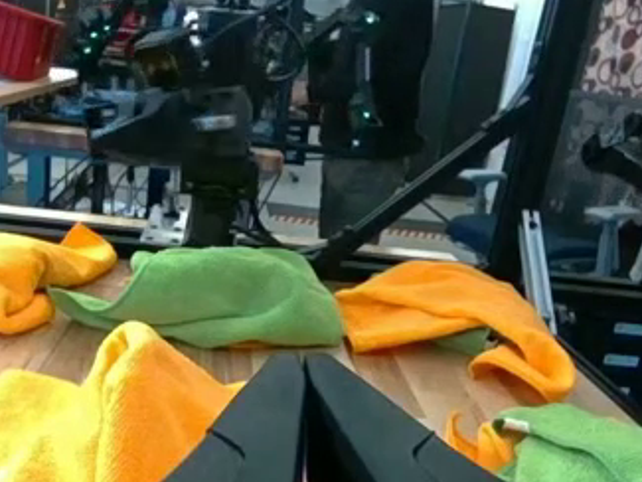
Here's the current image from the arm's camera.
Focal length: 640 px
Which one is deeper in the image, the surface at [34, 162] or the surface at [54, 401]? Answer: The surface at [34, 162].
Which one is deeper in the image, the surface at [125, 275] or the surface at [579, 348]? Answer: The surface at [579, 348].
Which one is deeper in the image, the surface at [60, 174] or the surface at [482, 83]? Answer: The surface at [482, 83].
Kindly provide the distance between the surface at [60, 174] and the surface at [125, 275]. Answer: Approximately 1.51 metres.
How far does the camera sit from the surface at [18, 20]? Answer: Approximately 1.85 metres.
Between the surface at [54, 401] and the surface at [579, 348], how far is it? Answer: Approximately 0.69 metres.
